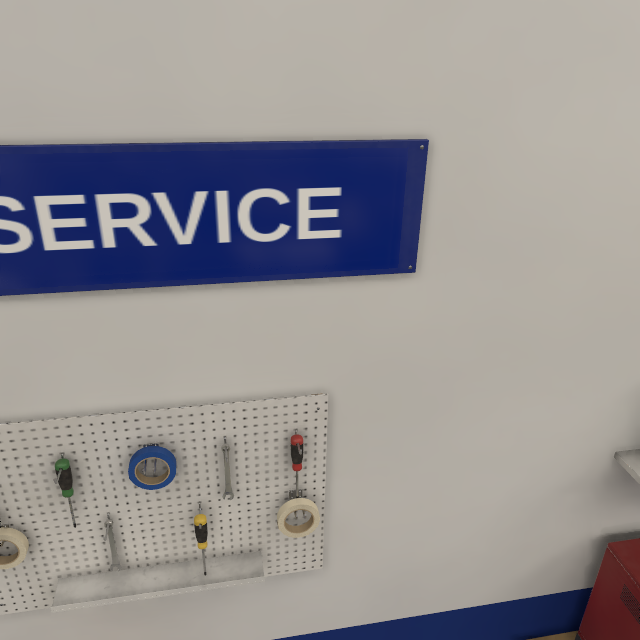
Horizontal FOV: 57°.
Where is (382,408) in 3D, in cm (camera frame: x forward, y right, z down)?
(154.5, 16.4, 23.2)

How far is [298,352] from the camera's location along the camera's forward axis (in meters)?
1.419

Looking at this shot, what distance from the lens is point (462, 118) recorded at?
1.235 metres

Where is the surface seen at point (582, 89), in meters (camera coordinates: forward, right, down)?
(1.256, 0.559, -0.490)

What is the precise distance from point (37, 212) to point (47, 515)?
30.64 inches

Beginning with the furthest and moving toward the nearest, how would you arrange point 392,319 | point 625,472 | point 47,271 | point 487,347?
point 625,472
point 487,347
point 392,319
point 47,271

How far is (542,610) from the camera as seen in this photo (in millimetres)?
2093

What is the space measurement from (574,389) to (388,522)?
25.81 inches

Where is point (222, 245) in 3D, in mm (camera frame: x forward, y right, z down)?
(1250, -206, -158)

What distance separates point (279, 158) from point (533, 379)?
3.004 feet

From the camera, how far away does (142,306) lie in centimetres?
129.1

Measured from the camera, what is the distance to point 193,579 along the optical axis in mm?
1578

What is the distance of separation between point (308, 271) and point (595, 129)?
70.7 centimetres

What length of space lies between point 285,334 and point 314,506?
492 mm

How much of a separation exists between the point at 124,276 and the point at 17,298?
0.739 ft

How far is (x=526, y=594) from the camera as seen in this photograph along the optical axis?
2032mm

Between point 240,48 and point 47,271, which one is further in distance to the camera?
point 47,271

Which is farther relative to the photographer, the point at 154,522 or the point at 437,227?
the point at 154,522

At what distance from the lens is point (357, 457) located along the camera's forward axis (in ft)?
5.267

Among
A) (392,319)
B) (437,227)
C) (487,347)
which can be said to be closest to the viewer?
(437,227)

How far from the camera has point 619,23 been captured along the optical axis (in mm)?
1207

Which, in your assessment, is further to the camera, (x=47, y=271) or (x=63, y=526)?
(x=63, y=526)

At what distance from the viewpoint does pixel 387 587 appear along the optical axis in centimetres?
187.7
